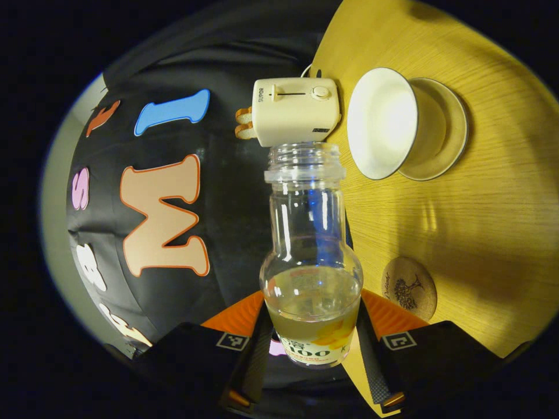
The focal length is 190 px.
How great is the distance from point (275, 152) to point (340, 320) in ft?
0.347

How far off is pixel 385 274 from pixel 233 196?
0.423m

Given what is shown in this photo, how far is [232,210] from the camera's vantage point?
50.0 centimetres

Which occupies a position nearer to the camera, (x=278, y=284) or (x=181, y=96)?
(x=278, y=284)

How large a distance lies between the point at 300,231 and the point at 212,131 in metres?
0.533

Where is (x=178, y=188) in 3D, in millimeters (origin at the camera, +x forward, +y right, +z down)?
(482, -297, -67)

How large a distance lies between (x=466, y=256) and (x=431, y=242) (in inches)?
1.66

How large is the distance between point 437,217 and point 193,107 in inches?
26.69

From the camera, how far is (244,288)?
1.676 ft

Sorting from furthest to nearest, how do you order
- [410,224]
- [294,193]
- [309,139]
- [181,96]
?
[181,96], [309,139], [410,224], [294,193]

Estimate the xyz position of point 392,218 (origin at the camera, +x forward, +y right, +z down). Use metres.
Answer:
(0.185, 0.129, 0.012)

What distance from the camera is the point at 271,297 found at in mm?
93

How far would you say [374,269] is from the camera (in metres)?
0.222

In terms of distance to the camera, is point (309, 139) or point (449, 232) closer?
point (449, 232)

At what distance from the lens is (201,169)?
0.490 meters

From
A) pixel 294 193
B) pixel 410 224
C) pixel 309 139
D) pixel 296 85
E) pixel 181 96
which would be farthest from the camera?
pixel 181 96

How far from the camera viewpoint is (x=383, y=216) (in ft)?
0.672

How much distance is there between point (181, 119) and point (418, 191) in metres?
0.647

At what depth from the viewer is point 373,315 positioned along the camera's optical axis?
0.084m

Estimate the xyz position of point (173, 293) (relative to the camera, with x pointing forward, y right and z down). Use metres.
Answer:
(0.483, -0.365, 0.299)

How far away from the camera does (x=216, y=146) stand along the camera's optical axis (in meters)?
0.491

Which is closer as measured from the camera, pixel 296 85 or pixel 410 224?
pixel 410 224

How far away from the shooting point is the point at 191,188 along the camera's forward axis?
486mm
